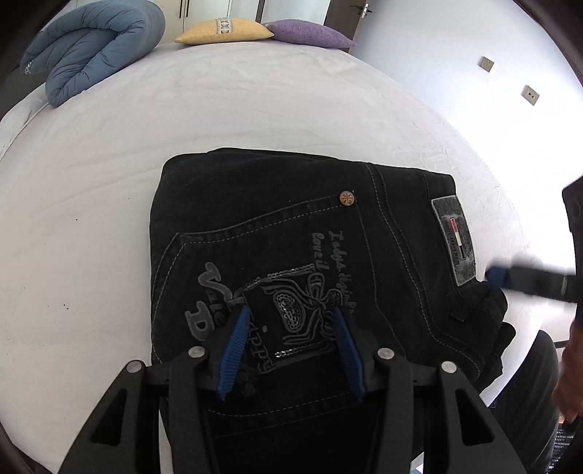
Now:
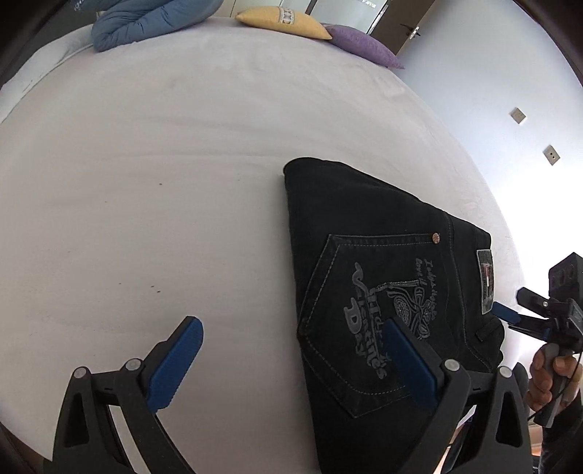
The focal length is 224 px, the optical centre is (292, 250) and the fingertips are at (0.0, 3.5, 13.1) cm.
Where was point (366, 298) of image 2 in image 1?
[227, 301]
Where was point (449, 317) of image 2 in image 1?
[384, 304]
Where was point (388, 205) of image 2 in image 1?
[266, 178]
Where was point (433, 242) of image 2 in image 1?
[343, 205]
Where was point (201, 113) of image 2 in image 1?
[115, 146]
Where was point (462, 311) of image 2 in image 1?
[415, 290]
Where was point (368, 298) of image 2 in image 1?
[230, 301]
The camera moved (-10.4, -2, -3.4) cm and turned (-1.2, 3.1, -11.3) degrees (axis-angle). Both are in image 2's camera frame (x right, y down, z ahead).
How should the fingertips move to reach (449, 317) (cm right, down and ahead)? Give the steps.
Match in image 1: (384, 304)
Lens distortion: too large to triangulate
Depth by eye ~ 16.9 cm
Right of the camera ~ 15.1 cm
Down from the camera ~ 6.5 cm
From the fingertips = (right, down, depth) - fingertips = (15.1, 6.5, 16.9) - (0.0, 3.5, 13.1) = (15.1, 3.0, 3.8) cm
If I closed now, would that point be between the fingertips? no
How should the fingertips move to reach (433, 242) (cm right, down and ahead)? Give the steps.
Match in image 1: (343, 205)
Lens distortion: too large to triangulate
Depth by eye ~ 19.1 cm
Right of the camera ~ 14.1 cm
Down from the camera ~ -0.8 cm
From the fingertips = (right, down, depth) - fingertips = (14.1, -0.8, 19.1) - (0.0, 3.5, 13.1) = (14.1, -4.3, 6.0) cm
If I closed now, would that point be between the fingertips? no
